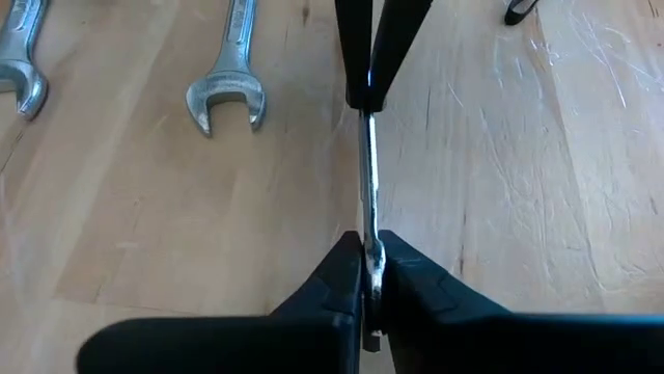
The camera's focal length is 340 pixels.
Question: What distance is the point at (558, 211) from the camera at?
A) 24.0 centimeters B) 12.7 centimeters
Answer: B

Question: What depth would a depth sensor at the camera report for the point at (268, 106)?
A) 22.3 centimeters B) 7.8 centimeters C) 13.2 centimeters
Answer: C

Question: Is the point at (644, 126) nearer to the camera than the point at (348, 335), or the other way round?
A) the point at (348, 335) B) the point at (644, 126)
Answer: A

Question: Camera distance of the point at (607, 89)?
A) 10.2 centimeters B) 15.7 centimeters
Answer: B

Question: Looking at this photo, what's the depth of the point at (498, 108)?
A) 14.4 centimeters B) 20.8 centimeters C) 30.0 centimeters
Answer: A

